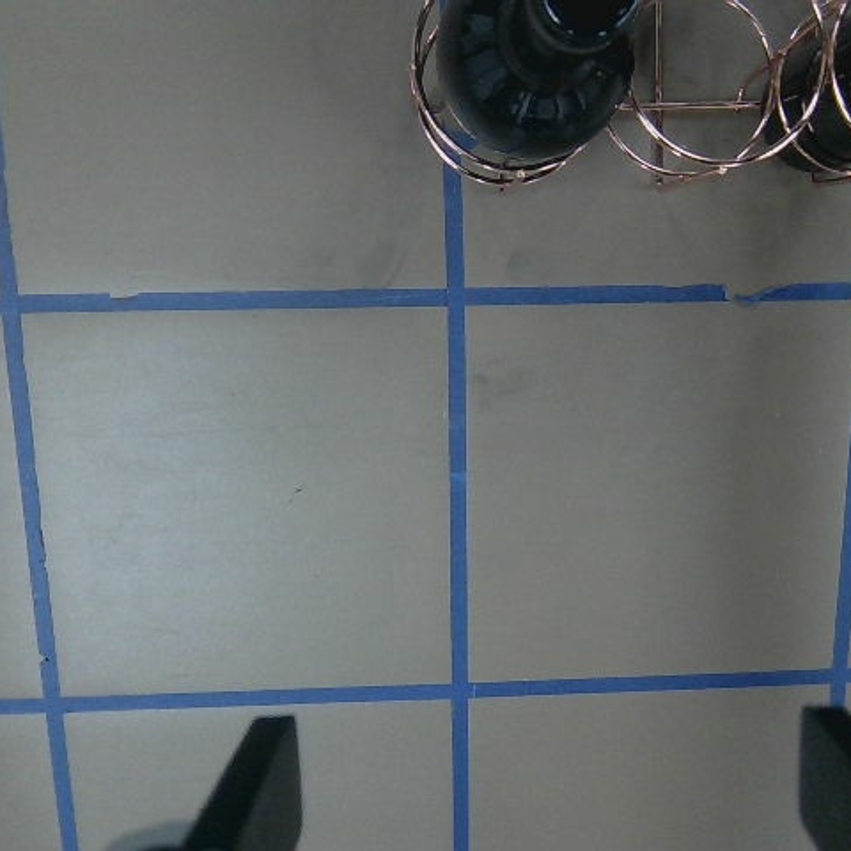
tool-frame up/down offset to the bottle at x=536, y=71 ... up: 0.16 m
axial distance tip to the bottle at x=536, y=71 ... 0.12 m
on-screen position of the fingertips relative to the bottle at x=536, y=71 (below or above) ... below
